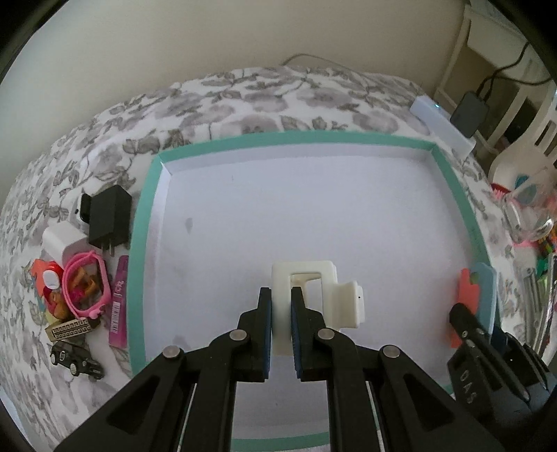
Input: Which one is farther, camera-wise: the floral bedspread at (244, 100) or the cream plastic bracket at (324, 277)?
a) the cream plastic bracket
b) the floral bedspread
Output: b
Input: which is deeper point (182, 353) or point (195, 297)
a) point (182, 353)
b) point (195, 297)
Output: b
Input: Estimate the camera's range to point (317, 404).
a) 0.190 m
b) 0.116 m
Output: b
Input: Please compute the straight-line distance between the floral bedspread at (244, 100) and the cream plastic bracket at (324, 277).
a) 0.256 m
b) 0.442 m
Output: a
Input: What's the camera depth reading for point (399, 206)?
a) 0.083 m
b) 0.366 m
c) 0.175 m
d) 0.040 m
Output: c
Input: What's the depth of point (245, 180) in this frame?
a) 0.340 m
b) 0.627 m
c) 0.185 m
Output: c
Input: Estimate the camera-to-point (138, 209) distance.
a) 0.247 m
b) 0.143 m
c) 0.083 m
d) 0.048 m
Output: b
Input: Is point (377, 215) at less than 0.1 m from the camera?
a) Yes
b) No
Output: b
